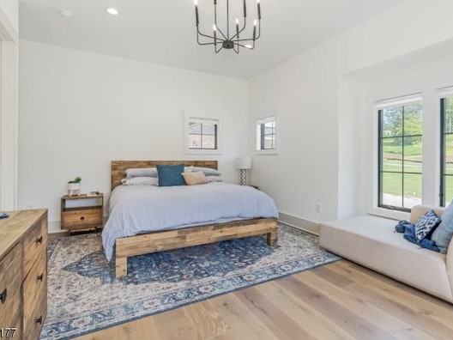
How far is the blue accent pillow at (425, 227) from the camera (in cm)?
236.7
